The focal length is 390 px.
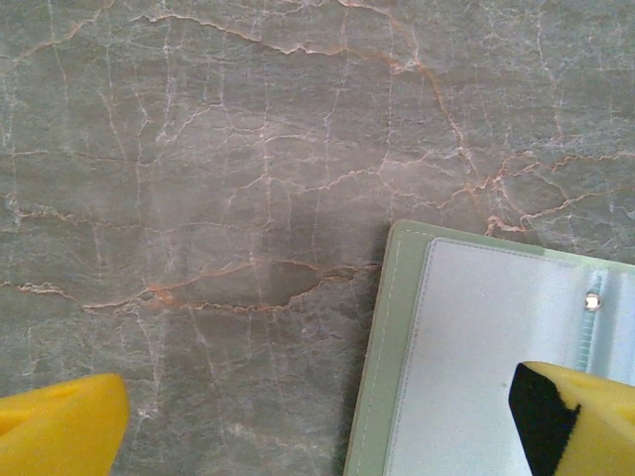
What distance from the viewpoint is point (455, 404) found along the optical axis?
142 mm

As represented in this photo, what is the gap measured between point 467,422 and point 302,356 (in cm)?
6.6

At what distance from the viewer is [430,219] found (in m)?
0.143

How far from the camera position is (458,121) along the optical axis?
0.143 metres

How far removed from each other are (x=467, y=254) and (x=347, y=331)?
0.052 meters

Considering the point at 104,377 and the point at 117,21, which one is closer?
the point at 104,377

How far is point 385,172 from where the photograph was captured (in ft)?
0.466

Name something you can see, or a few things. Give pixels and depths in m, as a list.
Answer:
- open sage-green card holder [476,347]: 0.143 m

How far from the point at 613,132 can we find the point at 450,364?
0.348 ft

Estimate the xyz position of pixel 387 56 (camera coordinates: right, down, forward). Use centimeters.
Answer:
(2.7, -6.7, 14.2)

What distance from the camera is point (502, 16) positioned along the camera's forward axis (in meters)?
0.144

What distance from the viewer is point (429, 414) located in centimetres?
14.2

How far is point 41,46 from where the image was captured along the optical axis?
13.8 cm

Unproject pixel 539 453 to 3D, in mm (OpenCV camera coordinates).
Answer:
(48, 46, 83)

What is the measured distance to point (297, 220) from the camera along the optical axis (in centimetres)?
14.1

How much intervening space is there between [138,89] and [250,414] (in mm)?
123

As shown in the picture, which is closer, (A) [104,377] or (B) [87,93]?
(A) [104,377]
